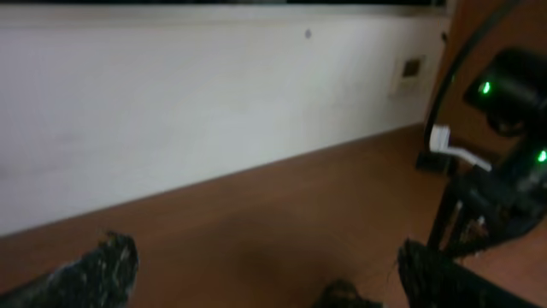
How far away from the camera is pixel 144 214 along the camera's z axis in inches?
23.07

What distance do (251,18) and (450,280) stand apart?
609 millimetres

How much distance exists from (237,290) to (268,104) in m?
0.43

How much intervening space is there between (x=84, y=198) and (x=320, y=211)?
499 mm

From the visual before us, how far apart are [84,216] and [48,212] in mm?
62

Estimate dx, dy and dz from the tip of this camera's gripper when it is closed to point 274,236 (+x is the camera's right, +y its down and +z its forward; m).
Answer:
(0.002, 0.126, 0.446)

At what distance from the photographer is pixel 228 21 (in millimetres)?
562

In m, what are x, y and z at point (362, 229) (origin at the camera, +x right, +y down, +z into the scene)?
(0.180, 0.153, 0.562)

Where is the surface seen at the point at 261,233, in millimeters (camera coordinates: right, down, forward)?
(-26, 155, 547)

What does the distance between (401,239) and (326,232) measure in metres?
0.14

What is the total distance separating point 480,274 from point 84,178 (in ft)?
2.51

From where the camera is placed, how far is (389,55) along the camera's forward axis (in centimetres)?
82.2

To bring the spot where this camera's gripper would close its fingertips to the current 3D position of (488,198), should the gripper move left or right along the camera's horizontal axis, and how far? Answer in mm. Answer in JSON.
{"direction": "right", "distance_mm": 197}

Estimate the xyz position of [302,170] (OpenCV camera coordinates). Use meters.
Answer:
(0.077, 0.044, 0.749)

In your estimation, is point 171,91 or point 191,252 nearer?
point 191,252

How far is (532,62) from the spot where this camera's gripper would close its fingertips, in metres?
0.32

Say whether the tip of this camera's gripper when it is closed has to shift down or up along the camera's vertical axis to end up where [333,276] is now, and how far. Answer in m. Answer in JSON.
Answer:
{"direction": "down", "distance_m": 0.172}

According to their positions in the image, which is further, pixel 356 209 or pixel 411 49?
pixel 411 49

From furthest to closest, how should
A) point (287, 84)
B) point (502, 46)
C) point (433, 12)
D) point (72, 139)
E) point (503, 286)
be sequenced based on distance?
point (433, 12), point (502, 46), point (287, 84), point (72, 139), point (503, 286)

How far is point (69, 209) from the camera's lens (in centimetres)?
56.9

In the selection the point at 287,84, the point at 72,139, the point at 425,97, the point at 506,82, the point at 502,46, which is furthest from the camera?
the point at 425,97

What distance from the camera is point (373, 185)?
2.289 feet

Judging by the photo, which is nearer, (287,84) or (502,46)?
(287,84)

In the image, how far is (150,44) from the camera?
51.1 cm

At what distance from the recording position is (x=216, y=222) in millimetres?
570

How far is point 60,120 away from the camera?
49.3cm

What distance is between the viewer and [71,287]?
0.06 meters
